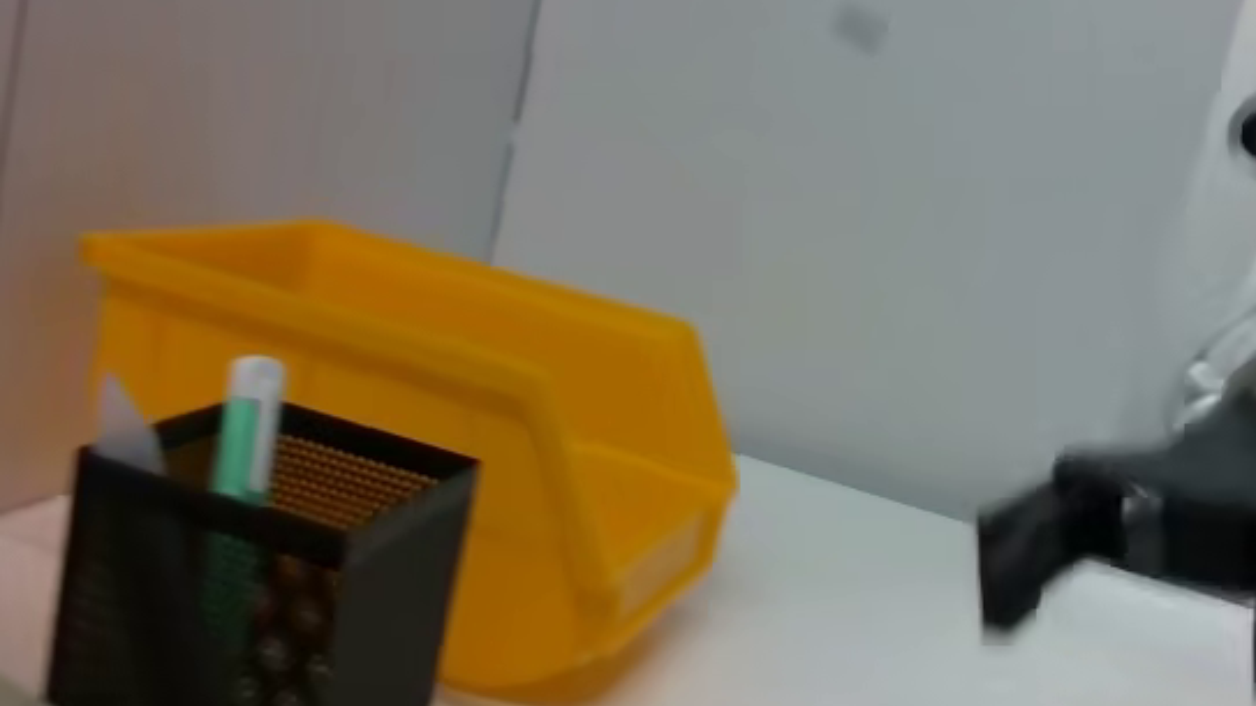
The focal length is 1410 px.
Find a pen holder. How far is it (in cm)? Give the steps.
Pixel: (244, 649)
Endpoints: (58, 583), (438, 663)
Size in the image = √((438 - 58)² + (663 - 583)²) = 388 px
True size ≈ 9.8 cm
Distance = focal length · true size / size in the image = 1410 · 9.8 / 388 = 35.6 cm
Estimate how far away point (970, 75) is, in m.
0.832
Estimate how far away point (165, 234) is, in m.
0.525
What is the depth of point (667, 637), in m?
0.568
